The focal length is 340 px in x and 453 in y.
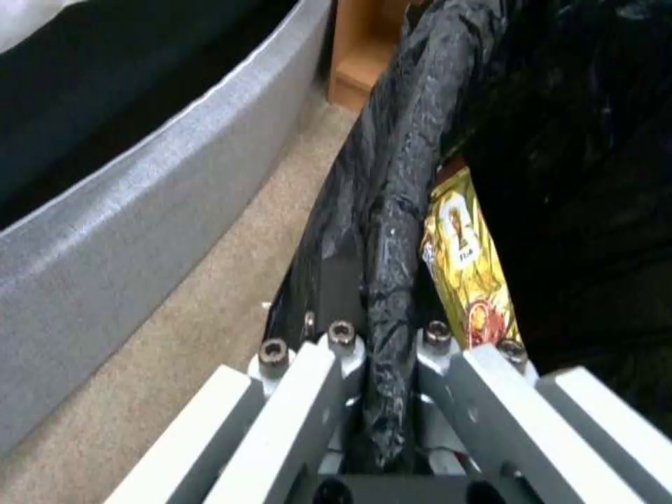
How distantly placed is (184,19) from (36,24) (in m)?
0.158

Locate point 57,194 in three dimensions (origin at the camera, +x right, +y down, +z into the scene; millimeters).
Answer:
(-280, -43, 336)

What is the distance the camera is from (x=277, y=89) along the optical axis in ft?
1.824

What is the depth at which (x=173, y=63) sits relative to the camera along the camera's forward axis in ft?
1.307

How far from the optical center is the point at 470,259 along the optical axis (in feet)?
0.590

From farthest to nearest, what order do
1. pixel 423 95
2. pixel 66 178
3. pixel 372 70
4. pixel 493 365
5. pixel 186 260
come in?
pixel 372 70 > pixel 186 260 > pixel 66 178 > pixel 423 95 > pixel 493 365

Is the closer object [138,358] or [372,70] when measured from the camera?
[138,358]

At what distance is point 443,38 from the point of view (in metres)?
0.113

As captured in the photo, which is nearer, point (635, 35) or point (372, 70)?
point (635, 35)

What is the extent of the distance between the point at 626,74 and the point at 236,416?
0.681 ft

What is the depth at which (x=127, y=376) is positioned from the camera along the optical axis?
440mm

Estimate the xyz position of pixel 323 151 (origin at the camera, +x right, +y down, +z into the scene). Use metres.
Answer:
(-0.029, -0.157, 0.718)

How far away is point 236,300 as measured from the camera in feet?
1.705

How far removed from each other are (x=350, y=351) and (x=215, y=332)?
440 millimetres

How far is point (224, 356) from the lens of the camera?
0.474m

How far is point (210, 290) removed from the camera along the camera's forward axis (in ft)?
1.709

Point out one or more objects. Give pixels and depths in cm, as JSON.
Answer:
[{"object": "gold-brown wrapper", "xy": [470, 273], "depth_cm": 17.9}]

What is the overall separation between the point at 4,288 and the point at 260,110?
1.127 feet
